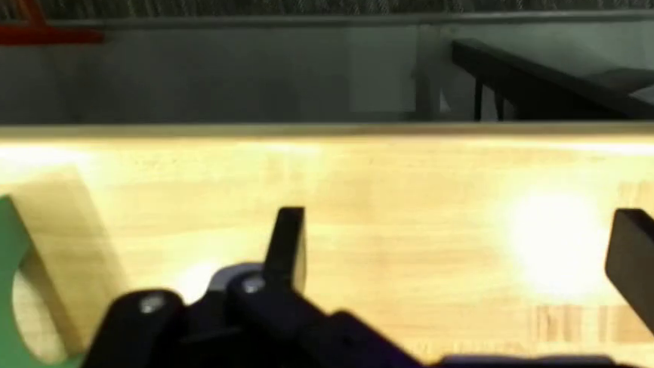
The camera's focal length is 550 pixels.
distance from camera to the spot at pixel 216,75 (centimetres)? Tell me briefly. Maybe 131.0 cm.
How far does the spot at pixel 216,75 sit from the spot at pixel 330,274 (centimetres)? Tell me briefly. Estimated: 105.6 cm.
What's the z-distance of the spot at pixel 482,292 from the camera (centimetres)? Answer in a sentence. It's roughly 33.2 cm from the lens.
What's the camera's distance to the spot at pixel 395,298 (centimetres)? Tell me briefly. Somewhere near 33.8 cm.
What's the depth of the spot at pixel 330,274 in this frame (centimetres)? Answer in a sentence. It's roughly 33.6 cm from the lens.
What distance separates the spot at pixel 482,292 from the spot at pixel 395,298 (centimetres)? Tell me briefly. 5.3 cm
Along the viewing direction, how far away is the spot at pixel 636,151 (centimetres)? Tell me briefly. Approximately 29.8 cm.
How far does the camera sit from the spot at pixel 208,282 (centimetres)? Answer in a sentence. It's roughly 34.4 cm from the lens.
